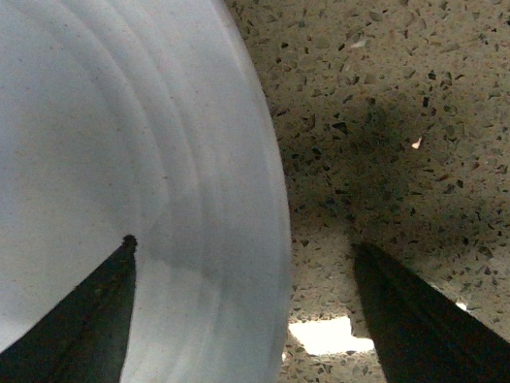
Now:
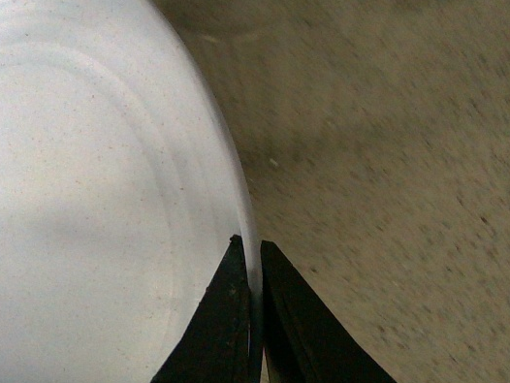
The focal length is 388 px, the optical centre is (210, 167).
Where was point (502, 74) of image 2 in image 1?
out of view
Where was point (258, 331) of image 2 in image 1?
on the gripper
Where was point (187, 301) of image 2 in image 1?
moved
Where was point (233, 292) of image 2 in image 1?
on the gripper
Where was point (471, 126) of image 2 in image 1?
out of view
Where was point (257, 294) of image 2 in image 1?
on the gripper
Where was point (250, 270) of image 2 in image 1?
on the gripper
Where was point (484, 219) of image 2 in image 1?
out of view
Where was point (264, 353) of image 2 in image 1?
on the gripper
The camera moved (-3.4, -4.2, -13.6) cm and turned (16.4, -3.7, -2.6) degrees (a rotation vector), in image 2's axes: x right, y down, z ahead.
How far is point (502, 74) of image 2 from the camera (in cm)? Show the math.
Same point in image 1: out of view, so can't triangulate
Estimated depth ≈ 24.7 cm
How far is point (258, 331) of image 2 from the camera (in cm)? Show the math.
Same point in image 1: it moves with the camera, so can't triangulate
Estimated depth ≈ 8.3 cm
